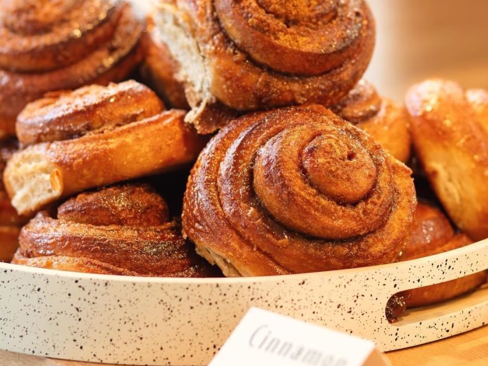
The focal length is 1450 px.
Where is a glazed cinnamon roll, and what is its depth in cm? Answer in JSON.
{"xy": [297, 196], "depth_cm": 61.6}
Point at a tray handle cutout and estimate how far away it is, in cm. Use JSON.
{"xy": [453, 294], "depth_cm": 67.9}
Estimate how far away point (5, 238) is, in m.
0.71
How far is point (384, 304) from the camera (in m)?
0.63
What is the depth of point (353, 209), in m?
0.62
